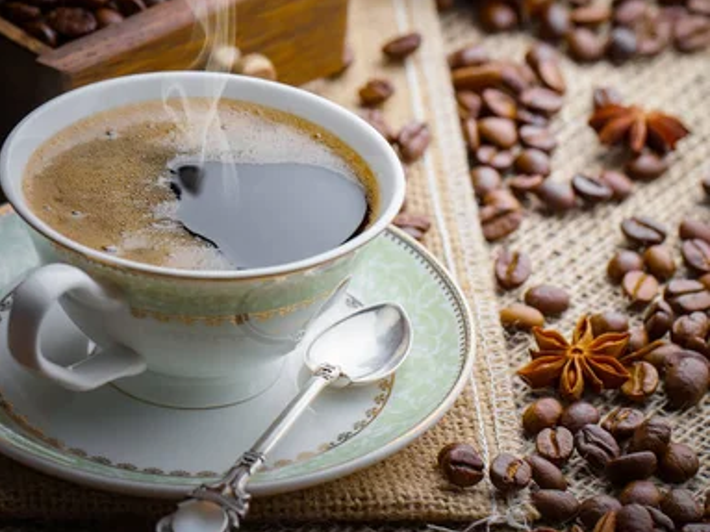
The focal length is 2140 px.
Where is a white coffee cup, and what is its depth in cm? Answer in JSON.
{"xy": [175, 303], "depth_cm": 49.4}
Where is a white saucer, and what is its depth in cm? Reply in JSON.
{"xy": [145, 429], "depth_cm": 51.3}
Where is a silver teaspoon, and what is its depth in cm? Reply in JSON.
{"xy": [330, 367], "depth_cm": 52.3}
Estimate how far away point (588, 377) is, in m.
0.563
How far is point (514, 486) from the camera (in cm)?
51.8
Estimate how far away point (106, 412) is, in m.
0.518
